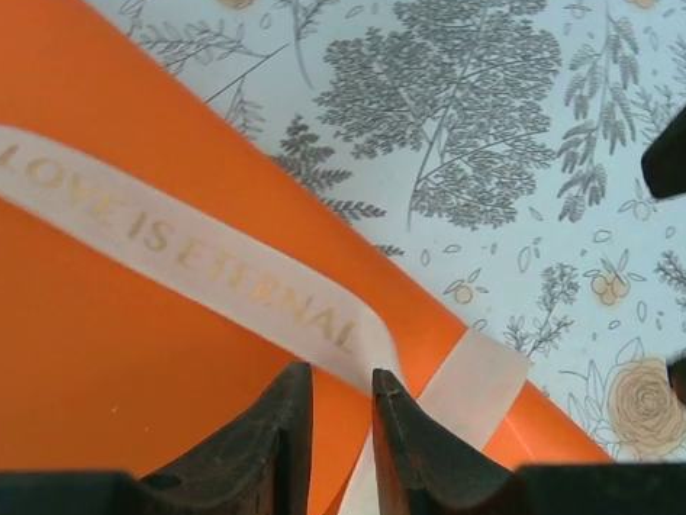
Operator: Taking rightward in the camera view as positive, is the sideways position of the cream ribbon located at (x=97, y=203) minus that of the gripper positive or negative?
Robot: negative
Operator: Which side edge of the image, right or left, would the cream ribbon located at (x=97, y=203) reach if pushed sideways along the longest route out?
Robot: right
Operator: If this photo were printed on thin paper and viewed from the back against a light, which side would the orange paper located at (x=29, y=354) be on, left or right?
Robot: right
